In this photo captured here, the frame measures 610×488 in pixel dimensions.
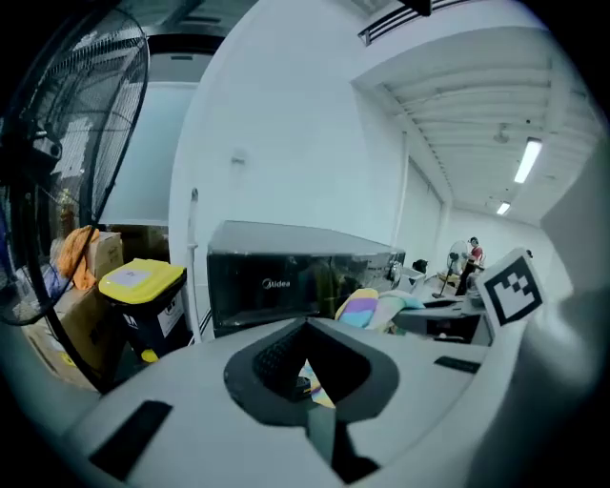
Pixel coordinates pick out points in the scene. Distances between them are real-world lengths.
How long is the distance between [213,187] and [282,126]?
610 millimetres

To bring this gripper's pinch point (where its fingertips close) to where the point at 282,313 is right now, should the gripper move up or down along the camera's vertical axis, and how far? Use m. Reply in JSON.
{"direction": "down", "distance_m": 0.064}

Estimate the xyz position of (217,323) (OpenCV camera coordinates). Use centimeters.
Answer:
(-13.6, 12.4, 19.6)

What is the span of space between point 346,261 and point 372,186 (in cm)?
139.2

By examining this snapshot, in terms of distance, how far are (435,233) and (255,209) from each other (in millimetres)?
4997

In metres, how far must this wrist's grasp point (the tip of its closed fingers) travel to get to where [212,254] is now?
0.153

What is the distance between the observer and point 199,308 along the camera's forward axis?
26.29 inches

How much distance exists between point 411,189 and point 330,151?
1.993m

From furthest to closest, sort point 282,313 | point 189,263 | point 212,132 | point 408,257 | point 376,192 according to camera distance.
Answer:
point 408,257, point 376,192, point 212,132, point 189,263, point 282,313

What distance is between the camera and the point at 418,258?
3037 millimetres

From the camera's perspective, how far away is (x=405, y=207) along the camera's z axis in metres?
2.058

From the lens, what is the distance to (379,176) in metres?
1.365

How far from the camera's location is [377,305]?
193 mm

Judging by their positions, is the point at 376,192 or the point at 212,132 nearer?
the point at 212,132

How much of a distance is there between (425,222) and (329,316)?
12.541ft

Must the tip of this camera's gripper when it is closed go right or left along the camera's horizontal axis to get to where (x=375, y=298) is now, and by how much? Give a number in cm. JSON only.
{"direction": "right", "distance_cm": 10.7}

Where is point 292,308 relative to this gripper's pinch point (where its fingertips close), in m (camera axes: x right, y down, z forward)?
(-0.026, 0.057, 0.136)

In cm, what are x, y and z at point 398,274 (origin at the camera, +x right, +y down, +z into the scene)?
(30.5, 8.9, 40.0)

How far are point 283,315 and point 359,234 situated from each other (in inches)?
53.22

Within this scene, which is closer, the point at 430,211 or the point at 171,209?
the point at 171,209

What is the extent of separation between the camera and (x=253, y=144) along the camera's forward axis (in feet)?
2.476

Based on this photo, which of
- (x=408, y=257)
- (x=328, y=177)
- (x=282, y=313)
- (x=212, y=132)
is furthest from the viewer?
(x=408, y=257)

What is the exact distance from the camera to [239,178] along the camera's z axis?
0.781 metres

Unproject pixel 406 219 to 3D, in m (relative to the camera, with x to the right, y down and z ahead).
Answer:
(1.814, -0.476, 2.165)

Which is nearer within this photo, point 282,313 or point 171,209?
point 282,313

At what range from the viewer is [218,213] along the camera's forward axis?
77.5 cm

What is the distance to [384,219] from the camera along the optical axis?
5.199 feet
